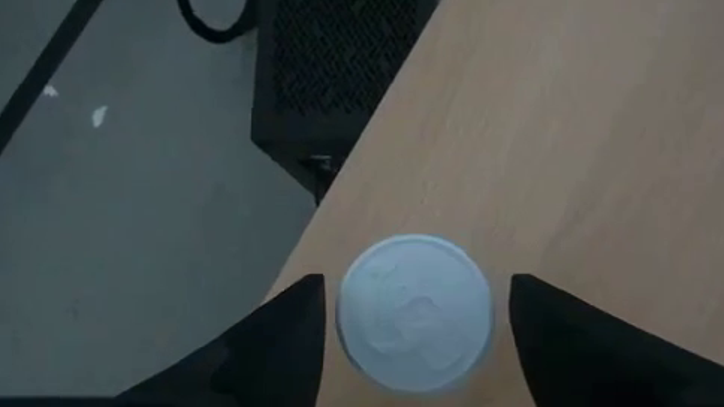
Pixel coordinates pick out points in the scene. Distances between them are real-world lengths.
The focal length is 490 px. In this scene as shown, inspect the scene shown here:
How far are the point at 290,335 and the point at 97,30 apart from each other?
5.447 ft

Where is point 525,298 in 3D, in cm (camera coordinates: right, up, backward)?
(3.3, -1.9, -9.5)

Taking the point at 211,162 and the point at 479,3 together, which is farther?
the point at 211,162

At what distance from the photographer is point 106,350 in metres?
1.24

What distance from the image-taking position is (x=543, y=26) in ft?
0.60

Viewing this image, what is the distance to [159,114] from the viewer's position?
135.7 cm

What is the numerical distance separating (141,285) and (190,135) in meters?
0.42

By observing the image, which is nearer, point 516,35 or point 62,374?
point 516,35

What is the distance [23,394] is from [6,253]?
37.8cm

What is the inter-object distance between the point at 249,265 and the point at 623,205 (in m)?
1.15

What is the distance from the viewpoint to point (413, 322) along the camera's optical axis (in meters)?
0.10

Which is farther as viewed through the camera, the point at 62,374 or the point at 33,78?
the point at 33,78

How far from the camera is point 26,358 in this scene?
4.155ft

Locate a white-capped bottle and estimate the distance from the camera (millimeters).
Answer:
(415, 313), 99 millimeters

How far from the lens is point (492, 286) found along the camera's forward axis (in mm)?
168

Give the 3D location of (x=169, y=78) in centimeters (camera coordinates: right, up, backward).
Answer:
(-53.8, 35.0, -137.5)

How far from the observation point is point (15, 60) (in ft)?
4.93

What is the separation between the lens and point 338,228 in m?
0.18
